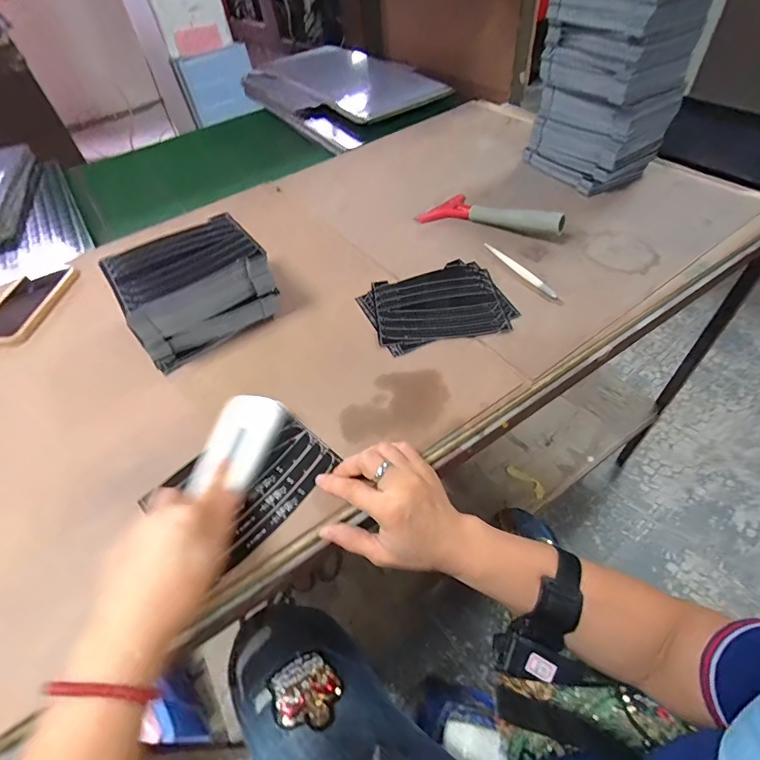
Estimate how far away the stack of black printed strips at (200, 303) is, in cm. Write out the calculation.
Opposite edges: (125, 321), (266, 254)
Real span ≈ 19.3 cm
Span in pixels = √((266 − 125)² + (321 − 254)²) = 156 px
Focal length ≈ 420 px
Depth = focal length × real span ÷ span in pixels = 420 × 19.3 ÷ 156 = 52.0 cm
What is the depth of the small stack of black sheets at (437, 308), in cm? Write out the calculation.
Opposite edges: (368, 321), (501, 291)
Real span ≈ 17.5 cm
Span in pixels = √((501 − 368)² + (321 − 291)²) = 136 px
Depth = focal length × real span ÷ span in pixels = 420 × 17.5 ÷ 136 = 54.0 cm
